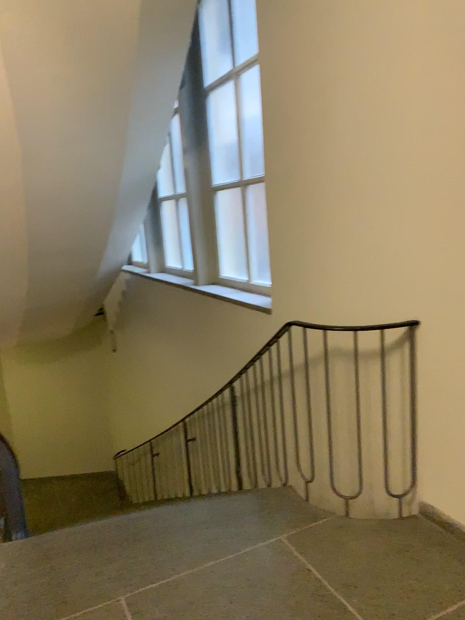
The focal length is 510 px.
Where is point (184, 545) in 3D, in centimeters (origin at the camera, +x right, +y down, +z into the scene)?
(-21, 107, 228)

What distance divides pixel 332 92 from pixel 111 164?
2160 mm

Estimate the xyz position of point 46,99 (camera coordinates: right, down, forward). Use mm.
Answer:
(-1213, -1333, 3361)

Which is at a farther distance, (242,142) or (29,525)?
(242,142)

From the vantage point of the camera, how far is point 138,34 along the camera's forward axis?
311cm

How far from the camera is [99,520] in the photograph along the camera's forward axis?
2.53 meters

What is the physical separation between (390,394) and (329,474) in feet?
2.79

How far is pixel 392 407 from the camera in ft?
8.19

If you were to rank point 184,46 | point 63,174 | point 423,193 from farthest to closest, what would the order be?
point 63,174
point 184,46
point 423,193

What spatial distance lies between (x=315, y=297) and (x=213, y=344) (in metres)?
1.74

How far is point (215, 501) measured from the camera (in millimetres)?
2646

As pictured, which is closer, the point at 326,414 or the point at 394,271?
the point at 394,271

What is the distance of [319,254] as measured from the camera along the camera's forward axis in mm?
2904

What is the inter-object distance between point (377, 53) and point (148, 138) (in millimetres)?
2248

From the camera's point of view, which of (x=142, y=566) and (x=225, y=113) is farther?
(x=225, y=113)

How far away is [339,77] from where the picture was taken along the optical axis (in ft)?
8.30

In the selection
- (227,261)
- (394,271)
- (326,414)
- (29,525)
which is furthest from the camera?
(227,261)

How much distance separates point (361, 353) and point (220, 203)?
8.54ft

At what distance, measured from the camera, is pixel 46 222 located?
4.61 metres

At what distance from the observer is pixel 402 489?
2500 mm

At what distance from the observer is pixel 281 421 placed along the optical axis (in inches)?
121

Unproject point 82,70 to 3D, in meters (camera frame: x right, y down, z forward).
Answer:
(-0.93, -1.45, 3.21)

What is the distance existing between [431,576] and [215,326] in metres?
2.84
